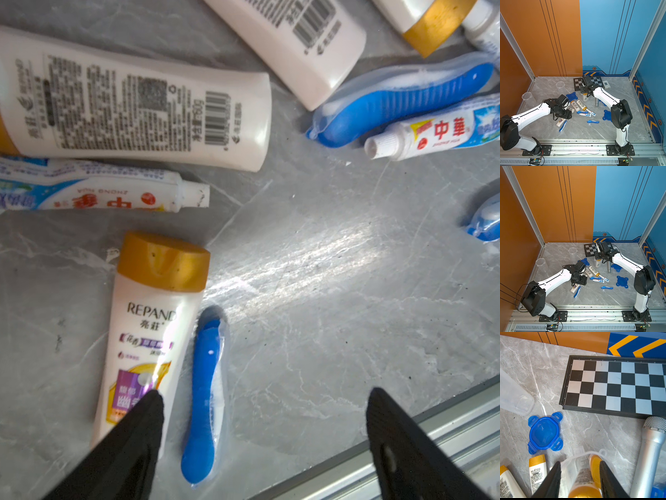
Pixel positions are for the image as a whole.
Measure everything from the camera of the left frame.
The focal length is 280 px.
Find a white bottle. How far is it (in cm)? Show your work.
Location: (149, 333)
Edge pixels: (108, 337), (184, 355)
Apparent size = √((184 − 108)² + (355 − 337)²) = 78 px
Actual size ≈ 3.7 cm
Depth = focal length × actual size ÷ apparent size = 280 × 3.7 ÷ 78 = 13.3 cm
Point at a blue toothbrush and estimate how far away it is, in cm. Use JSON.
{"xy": [205, 389], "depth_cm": 16.1}
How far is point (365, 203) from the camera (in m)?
0.170
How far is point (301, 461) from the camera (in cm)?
21.3
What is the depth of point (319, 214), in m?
0.165
